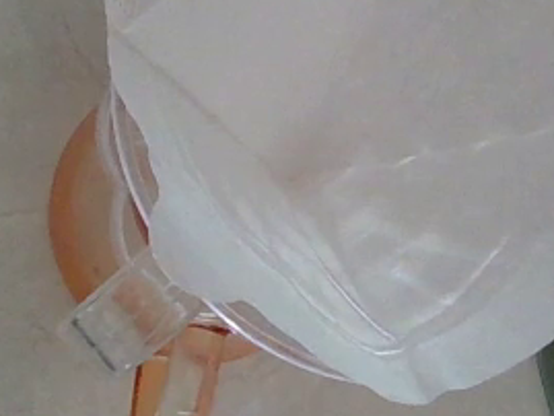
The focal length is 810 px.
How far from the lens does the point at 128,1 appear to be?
0.417 feet

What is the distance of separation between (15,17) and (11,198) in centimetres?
6.7

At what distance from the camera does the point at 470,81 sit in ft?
0.564

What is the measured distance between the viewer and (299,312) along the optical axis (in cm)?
13.1

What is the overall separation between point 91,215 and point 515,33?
0.550 feet

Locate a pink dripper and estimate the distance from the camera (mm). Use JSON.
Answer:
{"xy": [176, 396], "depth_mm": 240}

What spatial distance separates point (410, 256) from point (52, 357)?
157 millimetres

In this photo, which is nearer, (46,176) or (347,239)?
(347,239)

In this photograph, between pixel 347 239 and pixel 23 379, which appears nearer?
pixel 347 239

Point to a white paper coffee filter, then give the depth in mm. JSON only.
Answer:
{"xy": [392, 99], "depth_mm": 179}

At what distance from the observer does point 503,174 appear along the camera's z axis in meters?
0.169

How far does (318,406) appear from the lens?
0.307 meters

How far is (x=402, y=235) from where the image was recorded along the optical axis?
0.175 m

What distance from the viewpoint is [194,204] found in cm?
12.5

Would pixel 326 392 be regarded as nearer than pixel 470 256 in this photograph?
No

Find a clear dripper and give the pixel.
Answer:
(134, 316)

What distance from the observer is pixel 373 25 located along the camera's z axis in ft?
0.554

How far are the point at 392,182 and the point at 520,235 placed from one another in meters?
0.035

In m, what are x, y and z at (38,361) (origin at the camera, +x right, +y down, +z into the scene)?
(-0.079, 0.051, 0.281)

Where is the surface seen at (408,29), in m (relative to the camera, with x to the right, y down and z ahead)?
(0.028, -0.038, 0.170)
